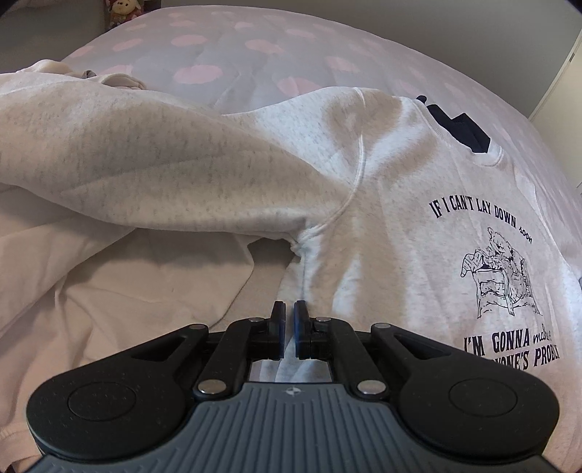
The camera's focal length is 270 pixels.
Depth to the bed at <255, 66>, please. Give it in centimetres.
33.0 cm
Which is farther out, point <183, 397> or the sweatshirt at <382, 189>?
the sweatshirt at <382, 189>
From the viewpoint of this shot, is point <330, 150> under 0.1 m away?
no
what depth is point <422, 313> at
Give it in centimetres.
18.1 cm
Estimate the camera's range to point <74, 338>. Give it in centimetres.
11.8 cm
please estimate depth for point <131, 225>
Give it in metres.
0.134 m
